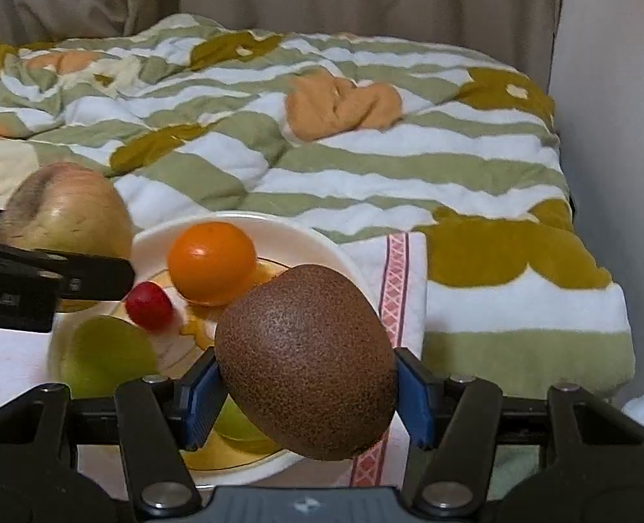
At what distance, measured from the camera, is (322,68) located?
0.930 metres

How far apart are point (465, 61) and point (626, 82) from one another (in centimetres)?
42.0

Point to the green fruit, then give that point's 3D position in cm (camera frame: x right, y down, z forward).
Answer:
[109,354], at (-11.4, 5.1, 23.6)

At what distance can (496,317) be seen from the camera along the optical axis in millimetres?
432

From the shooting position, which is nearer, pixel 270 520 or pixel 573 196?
pixel 270 520

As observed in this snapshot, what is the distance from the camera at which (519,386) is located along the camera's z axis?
414 millimetres

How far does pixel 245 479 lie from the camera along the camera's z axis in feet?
0.671

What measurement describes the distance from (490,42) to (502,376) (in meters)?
1.154

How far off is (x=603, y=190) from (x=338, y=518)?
98.0cm

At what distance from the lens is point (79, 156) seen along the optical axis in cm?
77.7

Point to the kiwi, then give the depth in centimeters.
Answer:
[305,362], 11.5 centimeters

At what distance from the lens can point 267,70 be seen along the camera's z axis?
100.0 centimetres

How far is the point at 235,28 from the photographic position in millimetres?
1322

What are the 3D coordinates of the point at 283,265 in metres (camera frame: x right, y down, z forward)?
(-0.027, 0.003, 0.333)

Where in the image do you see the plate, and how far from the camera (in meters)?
(331, 249), 0.310 meters

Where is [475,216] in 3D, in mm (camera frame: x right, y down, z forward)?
(218, -63, 651)

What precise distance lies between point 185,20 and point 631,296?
4.271 ft

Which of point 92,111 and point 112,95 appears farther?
point 112,95

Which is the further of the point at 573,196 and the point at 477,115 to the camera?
the point at 573,196

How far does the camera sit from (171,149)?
0.749m
